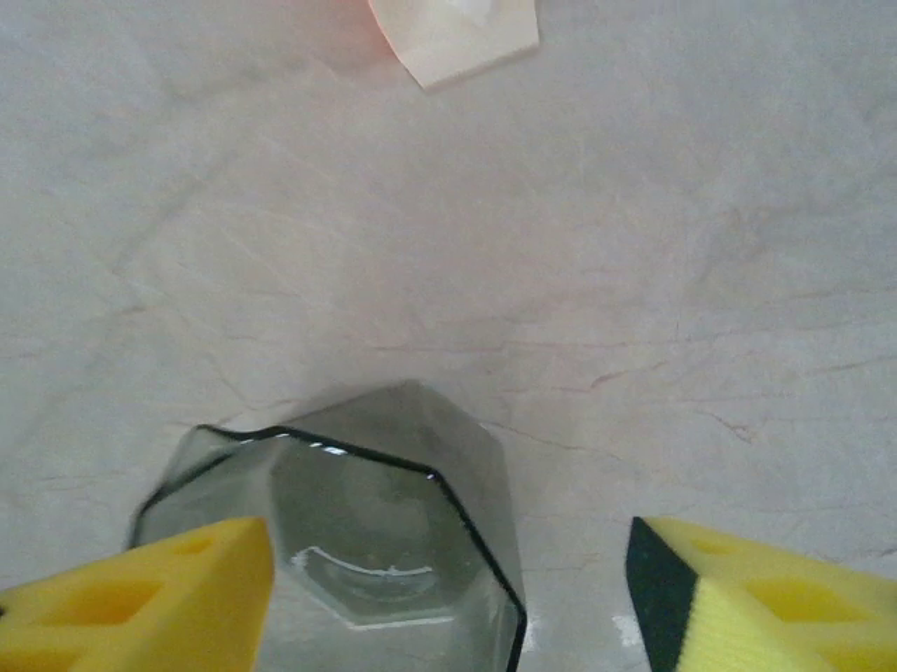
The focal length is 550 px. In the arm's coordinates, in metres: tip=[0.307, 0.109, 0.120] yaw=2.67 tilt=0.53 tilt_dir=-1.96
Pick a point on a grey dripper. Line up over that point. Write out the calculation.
Grey dripper: pixel (380, 518)
Where the gripper would land: (453, 526)
Gap right in the picture ≈ -0.030 m
Gap up in the picture ≈ -0.022 m
Picture right, in the arm's axes = (cos(yaw), sin(yaw)) = (cos(2.67), sin(2.67)) = (-0.891, 0.454)
Picture up, in the arm's axes = (-sin(yaw), cos(yaw)) = (-0.454, -0.891)
Move = gap right * picture right + gap up * picture up = -0.030 * (-0.891, 0.454) + (-0.022) * (-0.454, -0.891) = (0.037, 0.006) m
Target = tip + move = (0.307, 0.109) + (0.037, 0.006) = (0.344, 0.115) m
Distance to move = sqrt(0.037^2 + 0.006^2) = 0.037 m
Lined up to begin with (within 0.02 m)? 0.037 >= 0.02, so no
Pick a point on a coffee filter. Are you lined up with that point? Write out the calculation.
Coffee filter: pixel (456, 31)
Where the gripper would land: (453, 526)
Gap right in the picture ≈ -0.001 m
Gap up in the picture ≈ 0.153 m
Picture right, in the arm's axes = (cos(yaw), sin(yaw)) = (cos(2.67), sin(2.67)) = (-0.891, 0.454)
Picture up, in the arm's axes = (-sin(yaw), cos(yaw)) = (-0.454, -0.891)
Move = gap right * picture right + gap up * picture up = -0.001 * (-0.891, 0.454) + 0.153 * (-0.454, -0.891) = (-0.069, -0.137) m
Target = tip + move = (0.307, 0.109) + (-0.069, -0.137) = (0.238, -0.028) m
Distance to move = sqrt((-0.069)^2 + (-0.137)^2) = 0.153 m
Lined up (within 0.02 m)? 0.153 >= 0.02, so no
